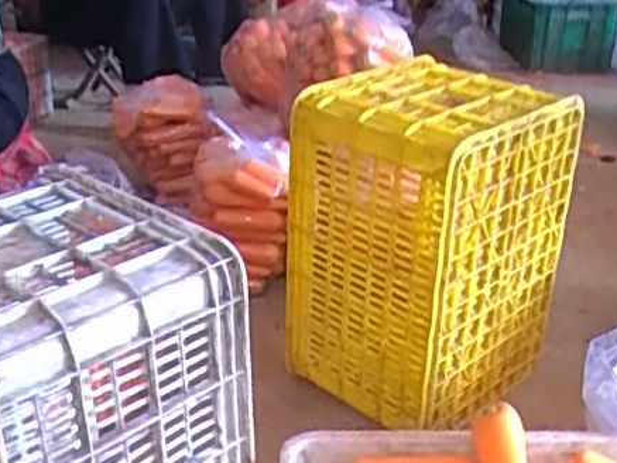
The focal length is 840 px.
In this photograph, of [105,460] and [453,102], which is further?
[453,102]

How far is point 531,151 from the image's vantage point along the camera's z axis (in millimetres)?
1246

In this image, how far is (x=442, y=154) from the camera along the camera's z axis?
1.17 metres

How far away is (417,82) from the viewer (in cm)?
133.0

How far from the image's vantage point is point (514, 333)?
1.44 m

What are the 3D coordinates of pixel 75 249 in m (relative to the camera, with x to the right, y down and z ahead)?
(-0.230, 0.017, 0.819)

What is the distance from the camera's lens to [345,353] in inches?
55.72

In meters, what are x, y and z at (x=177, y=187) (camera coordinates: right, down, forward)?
(-0.332, -0.113, 2.105)

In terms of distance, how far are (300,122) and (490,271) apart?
37.1 cm

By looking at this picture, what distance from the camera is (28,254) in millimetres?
864

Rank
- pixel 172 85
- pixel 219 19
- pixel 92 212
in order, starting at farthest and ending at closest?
pixel 219 19, pixel 172 85, pixel 92 212

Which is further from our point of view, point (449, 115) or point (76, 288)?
point (449, 115)

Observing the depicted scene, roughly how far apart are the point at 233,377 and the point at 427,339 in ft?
1.53

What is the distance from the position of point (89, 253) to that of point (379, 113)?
0.53 meters

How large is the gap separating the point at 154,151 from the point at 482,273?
1132 millimetres

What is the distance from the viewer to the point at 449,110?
4.116ft

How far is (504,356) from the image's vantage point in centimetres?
144.3

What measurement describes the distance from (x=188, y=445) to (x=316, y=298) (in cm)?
59.0

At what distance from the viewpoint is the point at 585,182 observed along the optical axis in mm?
2707

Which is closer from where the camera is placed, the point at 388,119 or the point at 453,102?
the point at 388,119

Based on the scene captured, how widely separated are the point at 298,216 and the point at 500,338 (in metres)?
0.39

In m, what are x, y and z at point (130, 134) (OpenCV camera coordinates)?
(-0.467, -0.254, 2.181)

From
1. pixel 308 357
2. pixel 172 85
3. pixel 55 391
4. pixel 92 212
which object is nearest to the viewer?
pixel 55 391
